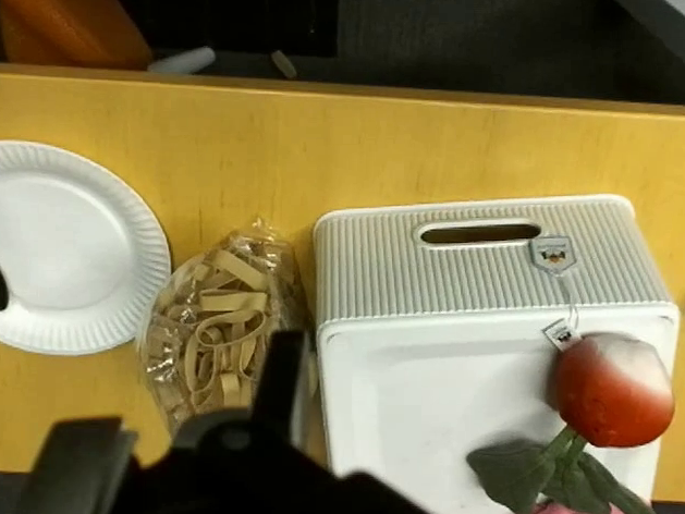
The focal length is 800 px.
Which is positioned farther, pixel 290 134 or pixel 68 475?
pixel 290 134

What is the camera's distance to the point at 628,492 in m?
0.61

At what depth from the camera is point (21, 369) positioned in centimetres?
81.0

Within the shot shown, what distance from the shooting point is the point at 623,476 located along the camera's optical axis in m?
0.66

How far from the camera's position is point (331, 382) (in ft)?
1.97

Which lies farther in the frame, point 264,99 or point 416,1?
point 416,1

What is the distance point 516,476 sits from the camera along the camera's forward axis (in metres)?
0.62

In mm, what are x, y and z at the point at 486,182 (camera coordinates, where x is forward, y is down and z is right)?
(688, -65, 125)

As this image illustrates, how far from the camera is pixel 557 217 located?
672mm

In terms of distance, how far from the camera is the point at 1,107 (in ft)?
2.19

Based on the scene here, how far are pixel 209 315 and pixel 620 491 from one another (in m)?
0.34

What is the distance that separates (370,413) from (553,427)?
0.15 meters

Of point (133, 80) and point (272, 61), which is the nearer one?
point (133, 80)

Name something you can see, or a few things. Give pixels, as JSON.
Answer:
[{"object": "crinkled clear bag", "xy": [222, 329]}]

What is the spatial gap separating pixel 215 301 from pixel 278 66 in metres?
1.03

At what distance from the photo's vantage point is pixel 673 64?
1.53m

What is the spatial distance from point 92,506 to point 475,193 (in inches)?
24.43

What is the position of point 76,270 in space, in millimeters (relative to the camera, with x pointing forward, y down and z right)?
(746, 13, -242)
